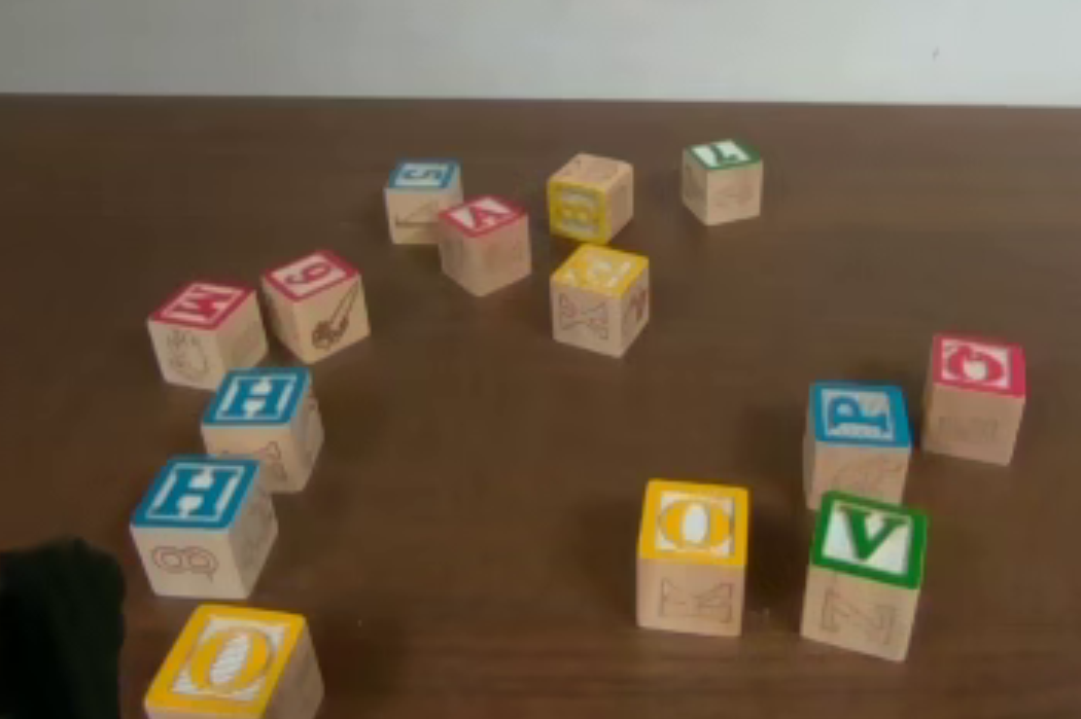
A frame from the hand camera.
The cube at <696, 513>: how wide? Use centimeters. Around 3.0 centimeters.
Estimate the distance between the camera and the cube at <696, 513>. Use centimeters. Around 28.9 centimeters.
